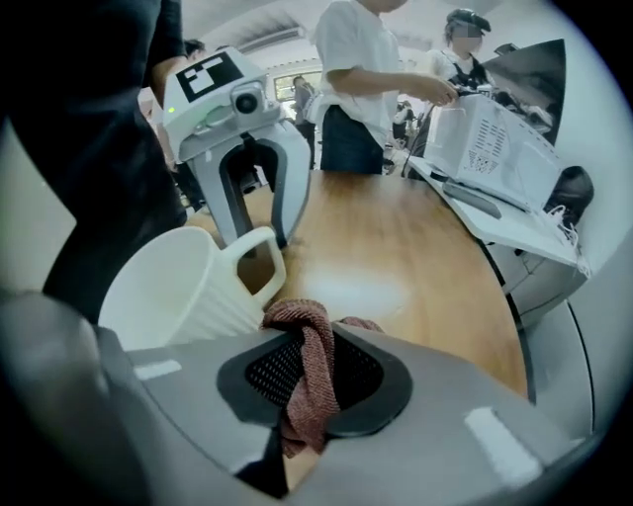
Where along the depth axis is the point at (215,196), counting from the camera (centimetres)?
10.0 centimeters
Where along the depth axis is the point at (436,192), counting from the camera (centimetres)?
33.8 centimeters
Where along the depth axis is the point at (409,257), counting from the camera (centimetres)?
18.8 centimeters
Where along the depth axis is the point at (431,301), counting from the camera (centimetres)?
14.1 centimeters
